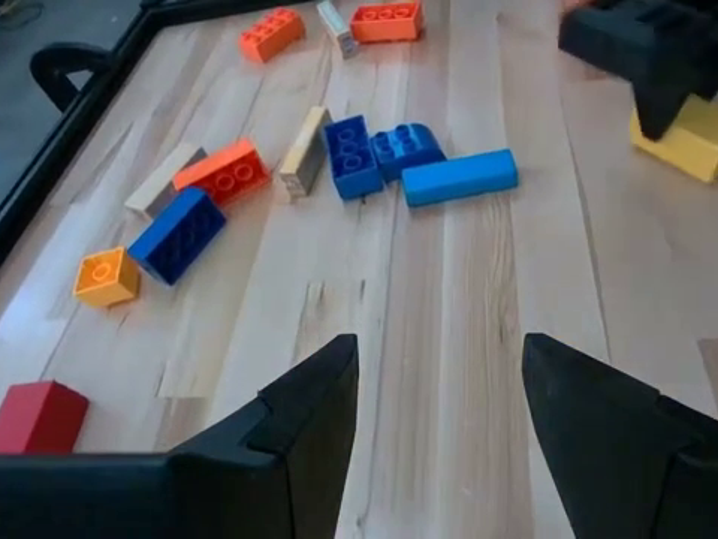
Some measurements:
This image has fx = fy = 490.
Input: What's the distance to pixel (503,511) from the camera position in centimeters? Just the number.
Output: 21.2
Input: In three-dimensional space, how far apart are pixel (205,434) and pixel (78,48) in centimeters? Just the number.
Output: 59.8
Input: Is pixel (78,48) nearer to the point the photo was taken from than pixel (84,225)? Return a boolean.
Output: False
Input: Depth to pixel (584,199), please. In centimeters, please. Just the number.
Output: 30.0
